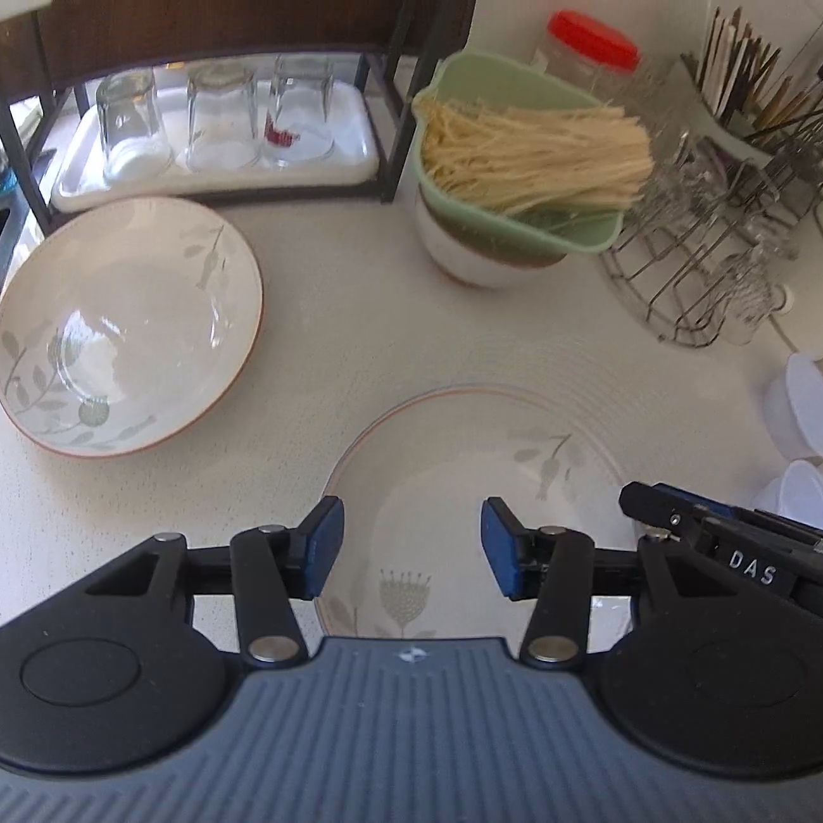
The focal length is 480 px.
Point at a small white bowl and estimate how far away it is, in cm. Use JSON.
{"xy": [473, 258], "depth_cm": 28.2}
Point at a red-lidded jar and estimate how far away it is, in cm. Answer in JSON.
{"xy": [585, 52], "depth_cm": 31.5}
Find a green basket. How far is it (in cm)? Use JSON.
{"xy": [470, 75], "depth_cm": 26.3}
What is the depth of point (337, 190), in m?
0.346
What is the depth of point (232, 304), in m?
0.274
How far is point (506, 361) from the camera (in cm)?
33.3
